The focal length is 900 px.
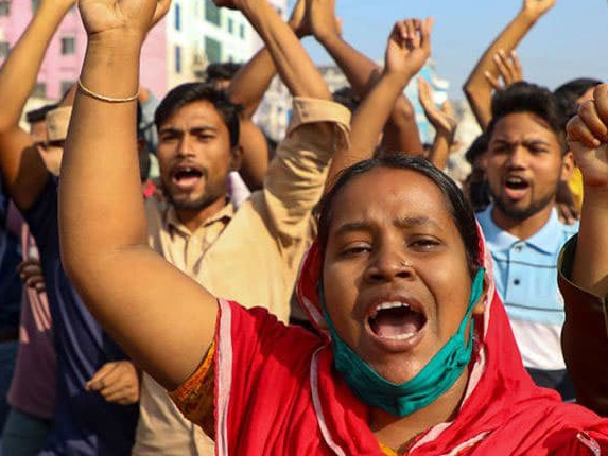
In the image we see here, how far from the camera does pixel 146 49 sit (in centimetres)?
4243

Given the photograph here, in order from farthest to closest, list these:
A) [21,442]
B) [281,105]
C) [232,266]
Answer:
1. [281,105]
2. [21,442]
3. [232,266]

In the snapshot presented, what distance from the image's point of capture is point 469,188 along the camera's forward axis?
5.24m

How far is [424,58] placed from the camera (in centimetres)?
340

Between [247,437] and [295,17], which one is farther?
[295,17]

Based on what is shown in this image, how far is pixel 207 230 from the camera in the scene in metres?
3.29

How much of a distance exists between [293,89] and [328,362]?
5.04ft

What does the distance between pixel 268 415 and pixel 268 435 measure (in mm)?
39

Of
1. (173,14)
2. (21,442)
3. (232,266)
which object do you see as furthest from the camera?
(173,14)

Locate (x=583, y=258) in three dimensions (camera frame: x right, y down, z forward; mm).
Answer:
(490, 53, 1553)

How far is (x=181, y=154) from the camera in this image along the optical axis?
3.37 meters

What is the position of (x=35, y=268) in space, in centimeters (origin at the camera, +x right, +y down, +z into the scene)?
(-103, 16, 358)

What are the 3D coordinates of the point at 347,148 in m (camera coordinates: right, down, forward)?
(0.14, -0.26, 2.92)

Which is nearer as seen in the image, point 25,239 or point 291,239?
point 291,239

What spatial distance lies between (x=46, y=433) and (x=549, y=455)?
285 centimetres

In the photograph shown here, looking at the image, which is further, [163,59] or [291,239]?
[163,59]

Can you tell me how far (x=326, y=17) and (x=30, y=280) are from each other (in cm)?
177

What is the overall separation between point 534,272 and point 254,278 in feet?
3.42

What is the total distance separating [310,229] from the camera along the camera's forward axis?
3193mm

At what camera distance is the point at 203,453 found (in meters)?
2.86

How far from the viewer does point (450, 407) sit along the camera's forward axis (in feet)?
5.88

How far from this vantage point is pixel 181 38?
53073mm

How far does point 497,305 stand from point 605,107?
20.3 inches
